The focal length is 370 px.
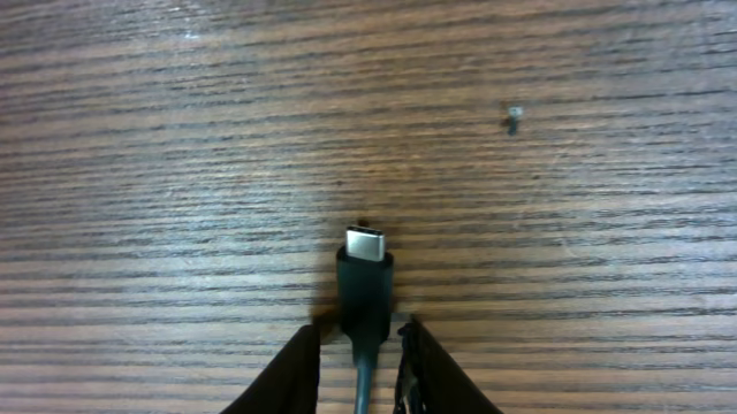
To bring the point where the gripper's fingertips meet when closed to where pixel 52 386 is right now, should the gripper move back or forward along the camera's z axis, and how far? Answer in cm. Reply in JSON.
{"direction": "forward", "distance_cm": 2.6}

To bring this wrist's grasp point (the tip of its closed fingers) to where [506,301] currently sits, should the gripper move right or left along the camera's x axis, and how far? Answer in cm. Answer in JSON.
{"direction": "right", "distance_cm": 3.3}

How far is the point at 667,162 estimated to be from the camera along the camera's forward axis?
0.067 m

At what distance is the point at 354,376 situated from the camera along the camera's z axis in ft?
0.338

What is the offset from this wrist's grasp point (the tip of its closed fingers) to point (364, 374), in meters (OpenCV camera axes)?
(0.000, 0.009, 0.003)

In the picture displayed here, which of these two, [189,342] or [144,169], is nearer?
[144,169]

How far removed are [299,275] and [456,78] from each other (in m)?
0.055

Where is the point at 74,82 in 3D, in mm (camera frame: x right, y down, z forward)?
(-55, -23, 70)

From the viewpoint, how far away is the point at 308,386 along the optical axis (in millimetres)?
77

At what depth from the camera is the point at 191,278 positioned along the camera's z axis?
0.092 m

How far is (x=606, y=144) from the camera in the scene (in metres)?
0.067

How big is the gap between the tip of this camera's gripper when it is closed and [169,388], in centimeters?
6.7

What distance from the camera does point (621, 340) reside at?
8.9 cm

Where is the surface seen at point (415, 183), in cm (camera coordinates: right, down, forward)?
(1.0, -0.4, 7.4)

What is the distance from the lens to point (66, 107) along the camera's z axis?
0.238ft

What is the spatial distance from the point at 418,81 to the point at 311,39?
1.9cm

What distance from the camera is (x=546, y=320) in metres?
0.087

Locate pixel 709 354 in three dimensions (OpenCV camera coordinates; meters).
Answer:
(0.082, 0.035, 0.088)

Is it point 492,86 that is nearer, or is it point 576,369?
point 492,86

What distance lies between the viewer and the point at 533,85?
0.063m

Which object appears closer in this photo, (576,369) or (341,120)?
(341,120)

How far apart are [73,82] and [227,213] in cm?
3.7

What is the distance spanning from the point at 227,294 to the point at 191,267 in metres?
0.011

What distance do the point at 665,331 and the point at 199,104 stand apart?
113mm
